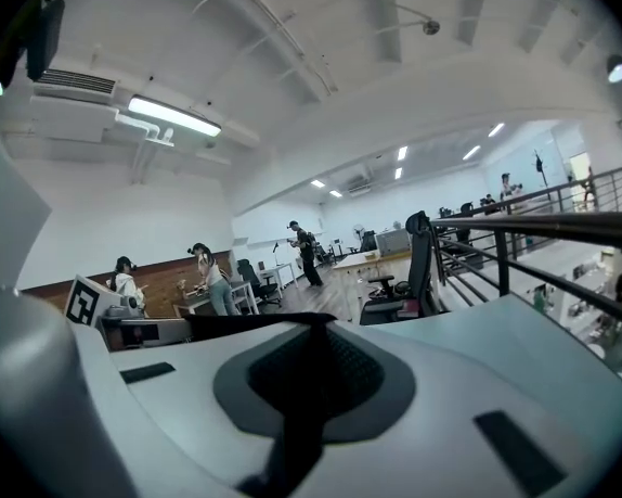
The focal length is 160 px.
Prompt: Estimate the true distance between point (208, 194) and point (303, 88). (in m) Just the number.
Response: 2.73

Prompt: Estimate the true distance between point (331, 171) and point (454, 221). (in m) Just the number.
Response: 1.86

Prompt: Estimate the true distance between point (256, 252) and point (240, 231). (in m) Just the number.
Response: 0.66

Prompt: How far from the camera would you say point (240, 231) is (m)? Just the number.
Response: 3.63

